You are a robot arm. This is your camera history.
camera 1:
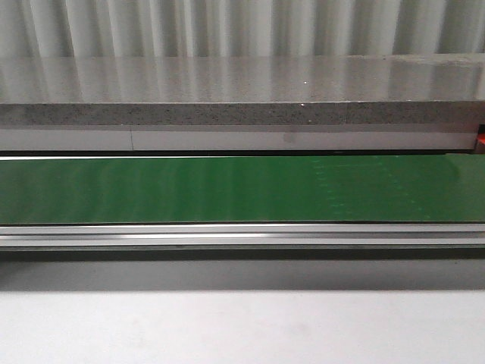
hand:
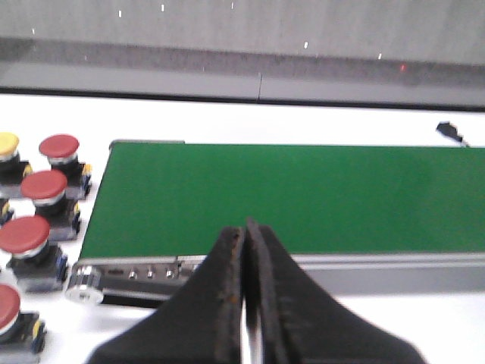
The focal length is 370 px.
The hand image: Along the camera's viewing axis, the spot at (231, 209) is 34 cm out.
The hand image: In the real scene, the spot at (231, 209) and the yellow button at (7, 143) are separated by 24 cm, point to point.
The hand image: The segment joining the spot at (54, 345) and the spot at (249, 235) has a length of 28 cm.
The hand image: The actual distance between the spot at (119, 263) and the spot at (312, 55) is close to 40 cm.
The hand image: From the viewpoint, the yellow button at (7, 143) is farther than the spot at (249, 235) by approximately 26 cm.
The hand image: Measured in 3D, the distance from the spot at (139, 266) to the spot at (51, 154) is 16 cm.
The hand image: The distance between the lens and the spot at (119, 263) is 29 cm.
